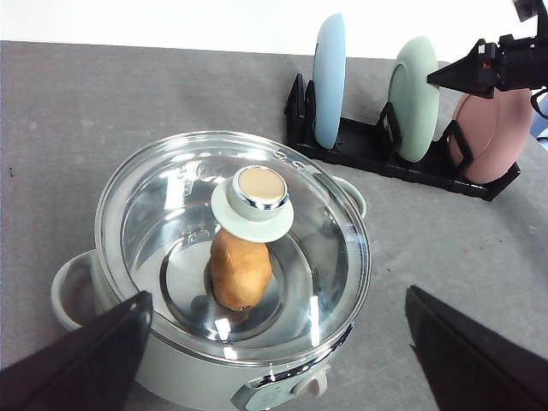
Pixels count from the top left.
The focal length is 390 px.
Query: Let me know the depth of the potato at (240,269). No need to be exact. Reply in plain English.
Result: The potato at (240,269) appears at a camera distance of 363 millimetres.
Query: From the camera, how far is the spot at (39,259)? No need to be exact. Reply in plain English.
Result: The camera sees the spot at (39,259) at a depth of 419 millimetres.
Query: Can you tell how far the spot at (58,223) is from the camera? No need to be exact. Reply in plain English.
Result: The picture puts the spot at (58,223) at a depth of 452 millimetres.
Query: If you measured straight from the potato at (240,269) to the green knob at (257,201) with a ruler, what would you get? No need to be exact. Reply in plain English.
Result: Measured point to point, the potato at (240,269) and the green knob at (257,201) are 93 millimetres apart.
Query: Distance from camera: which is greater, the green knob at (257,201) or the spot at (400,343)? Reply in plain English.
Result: Ranking the green knob at (257,201) and the spot at (400,343) by depth, the farther comes out as the spot at (400,343).
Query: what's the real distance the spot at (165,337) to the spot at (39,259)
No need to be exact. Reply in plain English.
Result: The estimated distance from the spot at (39,259) to the spot at (165,337) is 237 millimetres.
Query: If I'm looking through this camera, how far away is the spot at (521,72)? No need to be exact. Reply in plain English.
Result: The range from the camera to the spot at (521,72) is 484 millimetres.
